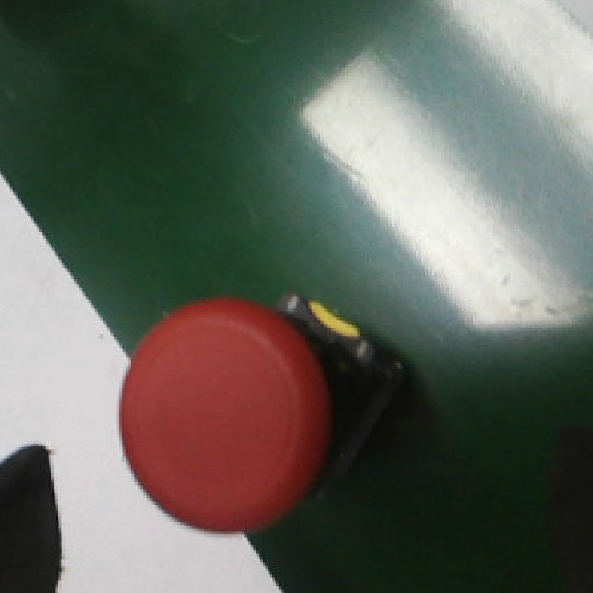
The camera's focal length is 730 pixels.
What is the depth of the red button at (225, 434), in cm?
11.7
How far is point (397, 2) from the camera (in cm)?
19.8
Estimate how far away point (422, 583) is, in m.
0.183
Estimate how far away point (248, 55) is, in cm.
21.0
